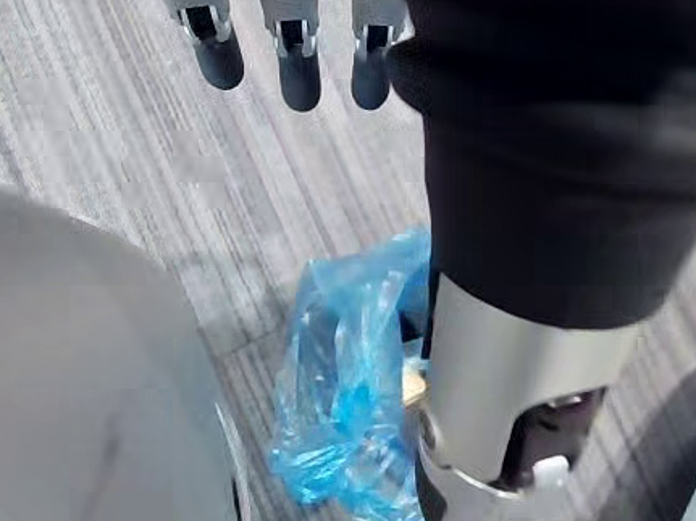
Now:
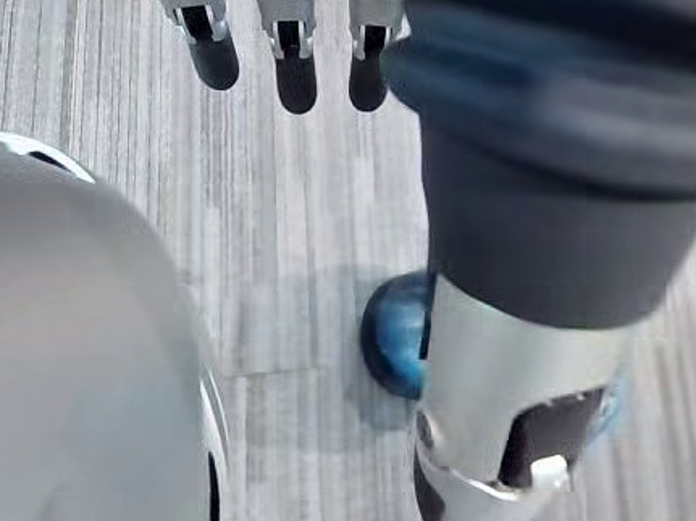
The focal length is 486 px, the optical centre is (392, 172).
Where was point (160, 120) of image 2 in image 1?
[151, 133]
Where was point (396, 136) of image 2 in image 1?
hidden
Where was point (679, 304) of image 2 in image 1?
out of view
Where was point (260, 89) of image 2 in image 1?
hidden
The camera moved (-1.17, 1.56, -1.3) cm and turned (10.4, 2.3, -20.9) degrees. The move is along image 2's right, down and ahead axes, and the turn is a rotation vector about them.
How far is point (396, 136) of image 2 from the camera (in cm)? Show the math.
Match in image 1: hidden, so can't triangulate
Estimated depth ≈ 72.8 cm
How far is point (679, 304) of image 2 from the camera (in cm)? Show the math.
Match in image 1: out of view, so can't triangulate
Estimated depth ≈ 104.9 cm
